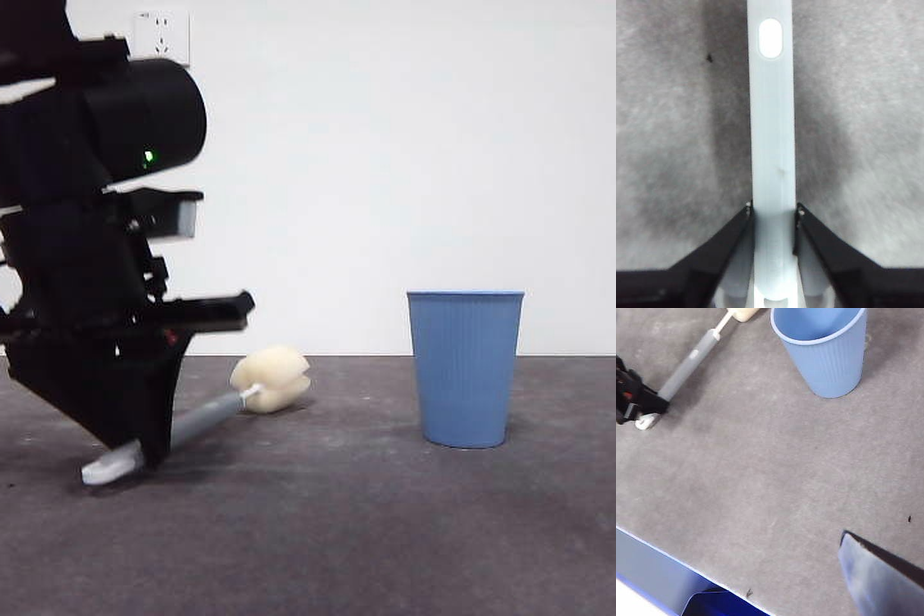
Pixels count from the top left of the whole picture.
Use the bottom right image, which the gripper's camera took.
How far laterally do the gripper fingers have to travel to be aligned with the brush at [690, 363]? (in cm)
Left: 4.3 cm

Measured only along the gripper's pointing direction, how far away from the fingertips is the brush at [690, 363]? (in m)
0.372 m

